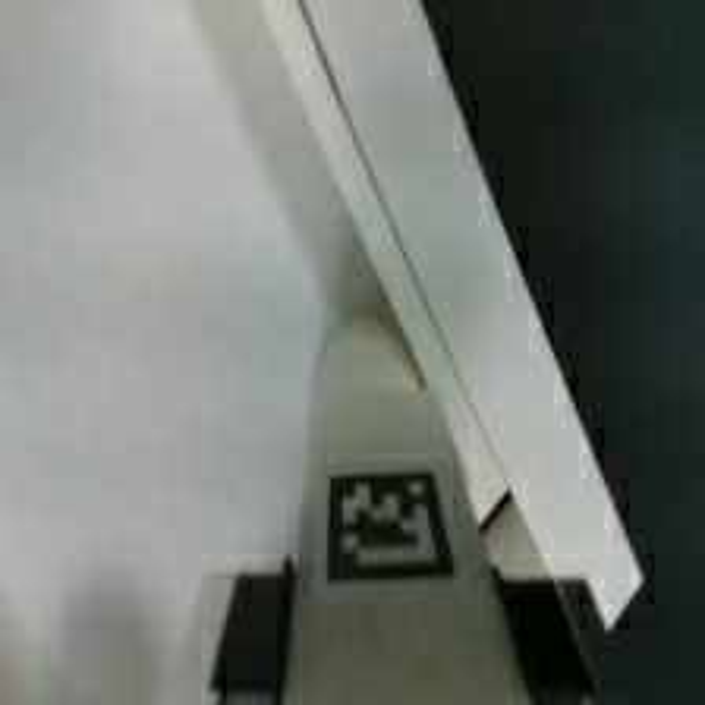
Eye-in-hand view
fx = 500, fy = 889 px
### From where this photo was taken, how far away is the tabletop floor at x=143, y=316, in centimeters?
About 14.4 cm.

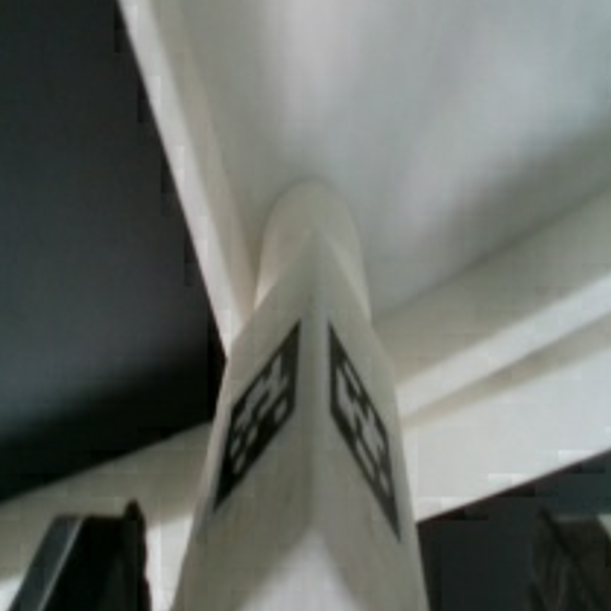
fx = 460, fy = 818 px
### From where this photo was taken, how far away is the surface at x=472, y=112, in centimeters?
About 14.2 cm.

